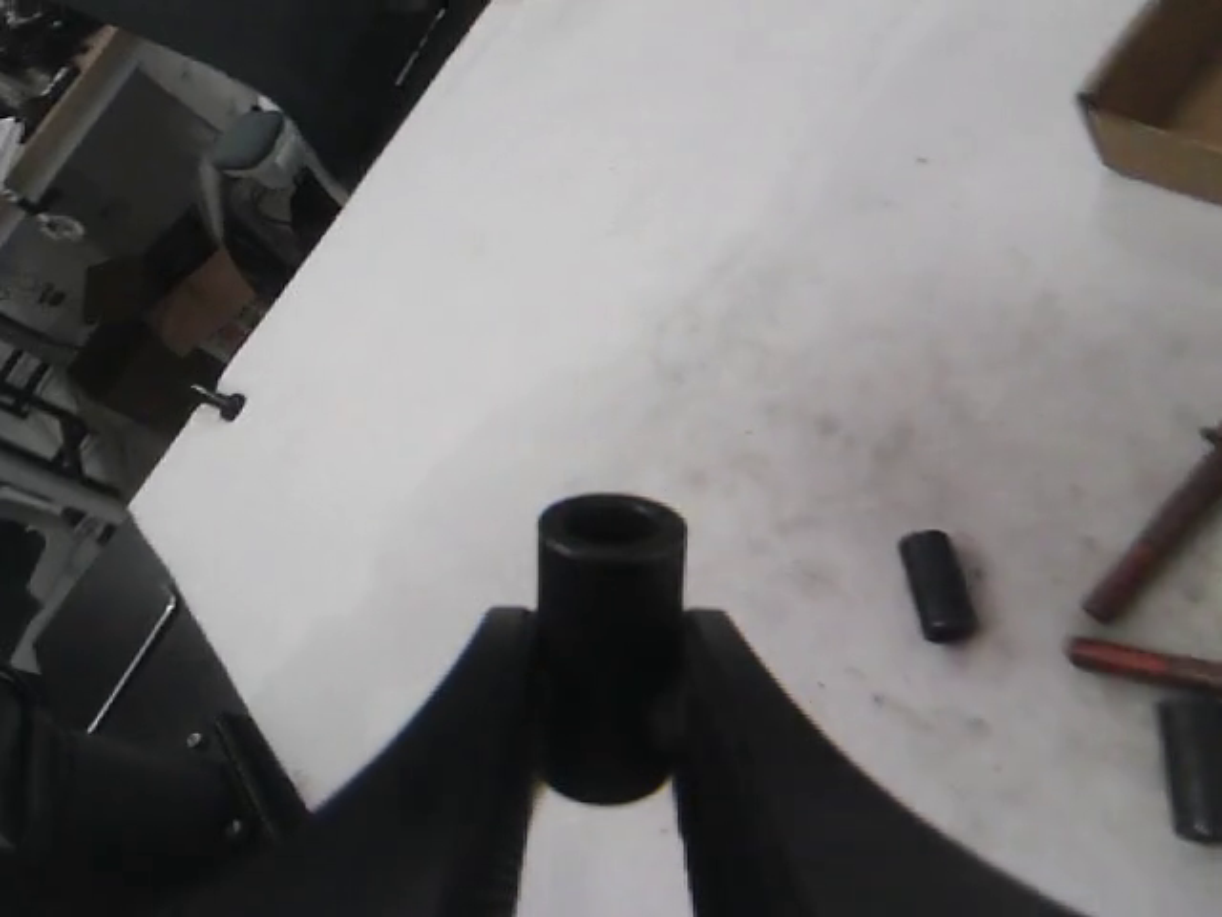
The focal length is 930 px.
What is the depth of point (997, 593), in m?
0.31
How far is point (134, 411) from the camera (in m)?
2.07
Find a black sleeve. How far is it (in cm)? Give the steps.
Position in the image: (611, 572)
Edge pixels: (605, 805), (613, 494)
Size in pixels = √((613 − 605)² + (805 − 494)²) = 311 px
Physical size ≈ 3.6 cm
Distance from the camera = focal length × physical size / size in pixels = 930 × 3.6 / 311 = 10.8 cm
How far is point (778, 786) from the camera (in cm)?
7.8
